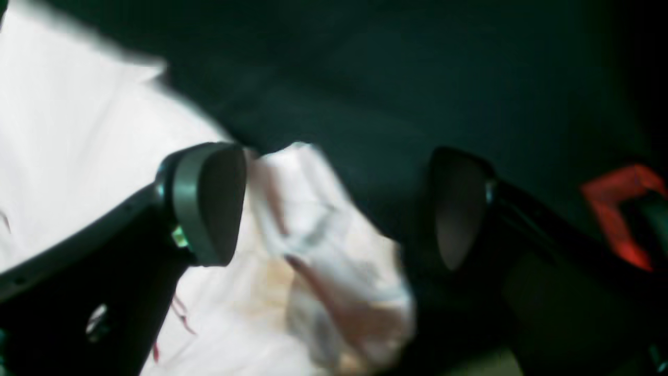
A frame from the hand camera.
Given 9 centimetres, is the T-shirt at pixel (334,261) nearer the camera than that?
No
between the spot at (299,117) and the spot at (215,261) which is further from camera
spot at (299,117)
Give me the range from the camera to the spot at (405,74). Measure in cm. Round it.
16
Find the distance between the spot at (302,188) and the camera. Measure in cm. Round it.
17
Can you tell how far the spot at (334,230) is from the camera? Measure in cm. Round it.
17
